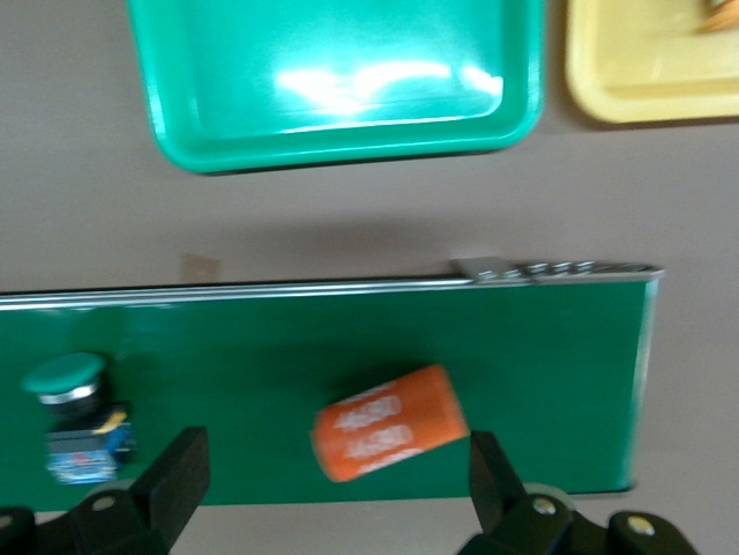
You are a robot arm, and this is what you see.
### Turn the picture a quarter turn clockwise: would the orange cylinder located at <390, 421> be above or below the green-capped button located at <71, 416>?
below

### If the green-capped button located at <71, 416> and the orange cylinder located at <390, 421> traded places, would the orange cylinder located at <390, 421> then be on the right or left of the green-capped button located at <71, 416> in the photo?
left

